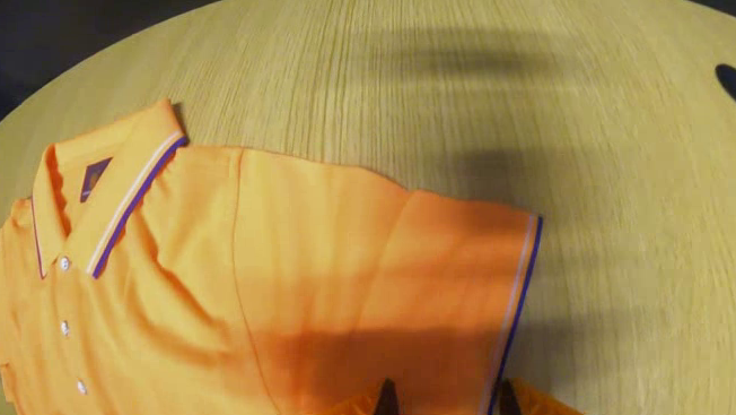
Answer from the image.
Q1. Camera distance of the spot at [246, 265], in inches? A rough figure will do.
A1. Approximately 6 in.

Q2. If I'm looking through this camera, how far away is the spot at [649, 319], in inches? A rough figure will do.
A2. Approximately 5 in.

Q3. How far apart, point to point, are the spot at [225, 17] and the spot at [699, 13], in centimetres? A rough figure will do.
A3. Approximately 43 cm.

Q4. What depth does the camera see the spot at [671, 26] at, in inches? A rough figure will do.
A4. Approximately 7 in.

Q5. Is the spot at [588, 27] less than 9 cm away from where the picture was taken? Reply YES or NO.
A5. NO.

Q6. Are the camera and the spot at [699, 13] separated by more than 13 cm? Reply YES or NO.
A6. YES.

